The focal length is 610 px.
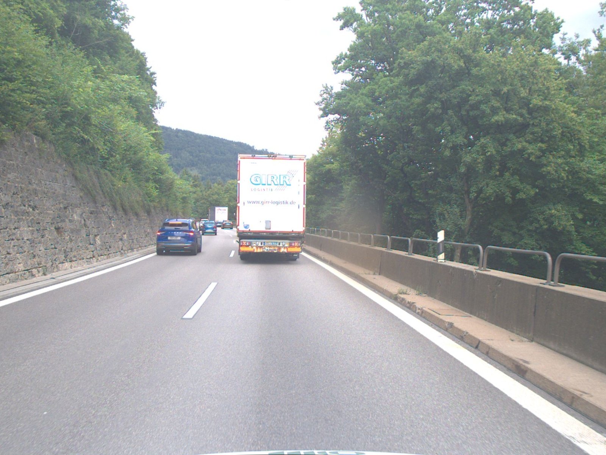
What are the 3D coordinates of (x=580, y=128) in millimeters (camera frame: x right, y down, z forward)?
(12886, -4396, 28818)

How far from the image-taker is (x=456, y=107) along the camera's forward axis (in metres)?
28.5

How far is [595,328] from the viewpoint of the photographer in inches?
259

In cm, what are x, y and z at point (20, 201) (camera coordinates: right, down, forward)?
(-732, -64, 1564)

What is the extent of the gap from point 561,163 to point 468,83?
15.7 feet

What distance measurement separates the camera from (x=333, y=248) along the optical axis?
2882 centimetres

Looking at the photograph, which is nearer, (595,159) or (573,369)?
(573,369)

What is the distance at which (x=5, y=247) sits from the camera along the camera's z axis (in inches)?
556

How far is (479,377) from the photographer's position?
6.37m

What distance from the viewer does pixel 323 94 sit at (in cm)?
4748

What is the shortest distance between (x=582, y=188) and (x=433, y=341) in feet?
69.3

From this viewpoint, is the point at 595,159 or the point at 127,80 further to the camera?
the point at 595,159

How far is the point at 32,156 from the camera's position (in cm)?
1732

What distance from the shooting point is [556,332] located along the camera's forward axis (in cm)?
741

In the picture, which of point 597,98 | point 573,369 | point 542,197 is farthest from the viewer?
point 597,98

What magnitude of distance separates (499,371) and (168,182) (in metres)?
41.6

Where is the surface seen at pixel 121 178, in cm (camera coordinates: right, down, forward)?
(-874, -223, 2923)

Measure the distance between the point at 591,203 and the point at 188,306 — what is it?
26748mm

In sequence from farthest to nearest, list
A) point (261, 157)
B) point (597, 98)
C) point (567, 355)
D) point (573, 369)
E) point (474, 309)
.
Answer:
1. point (597, 98)
2. point (261, 157)
3. point (474, 309)
4. point (567, 355)
5. point (573, 369)

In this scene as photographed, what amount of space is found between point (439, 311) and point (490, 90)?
53.3ft

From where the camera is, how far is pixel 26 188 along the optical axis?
642 inches

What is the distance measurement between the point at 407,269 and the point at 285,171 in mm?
8334

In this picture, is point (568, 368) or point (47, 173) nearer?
point (568, 368)
